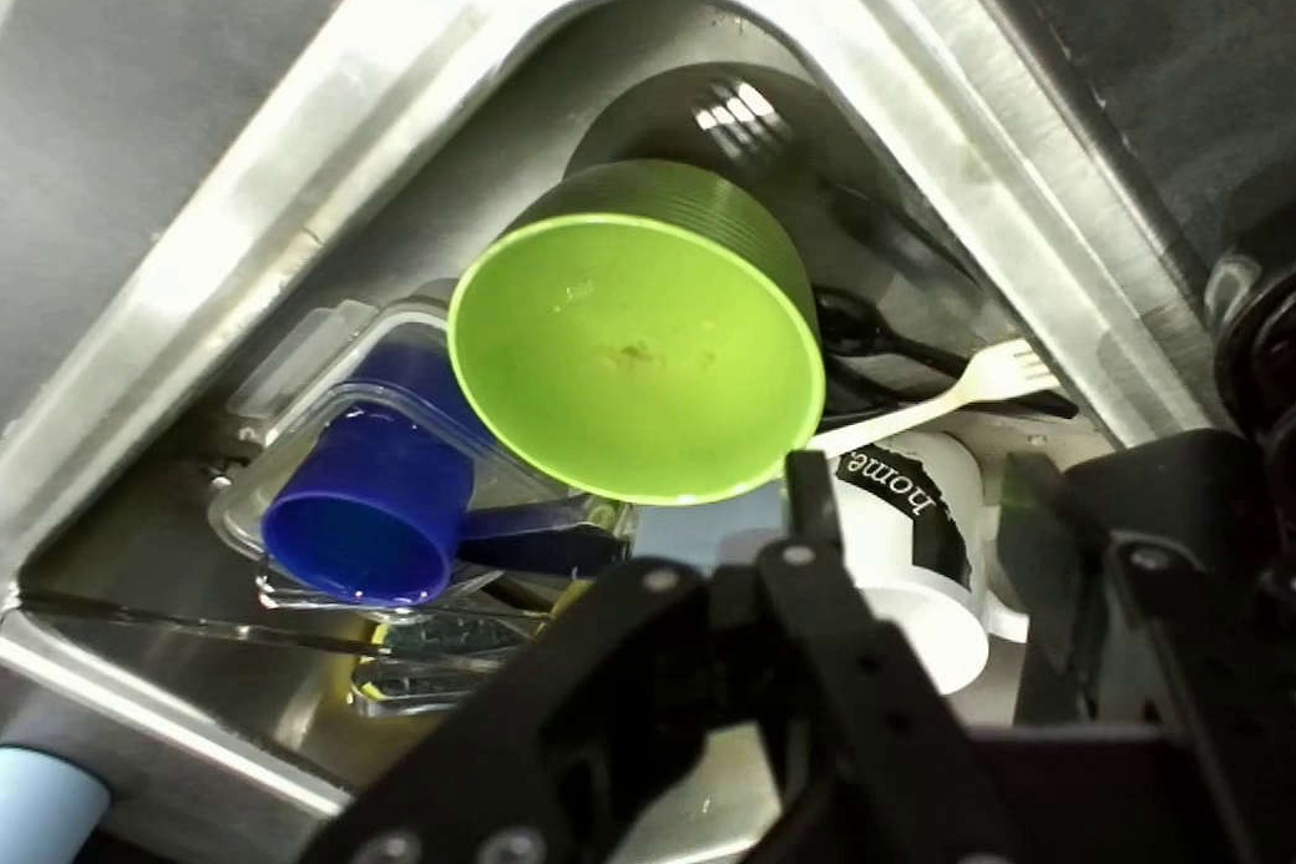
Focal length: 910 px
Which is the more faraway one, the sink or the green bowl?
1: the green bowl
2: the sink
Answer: 1: the green bowl
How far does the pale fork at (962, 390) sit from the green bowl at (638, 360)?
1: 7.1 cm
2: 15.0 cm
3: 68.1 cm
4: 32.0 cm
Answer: 2: 15.0 cm
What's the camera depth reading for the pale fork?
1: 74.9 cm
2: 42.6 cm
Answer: 2: 42.6 cm
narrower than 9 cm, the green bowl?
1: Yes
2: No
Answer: 2: No
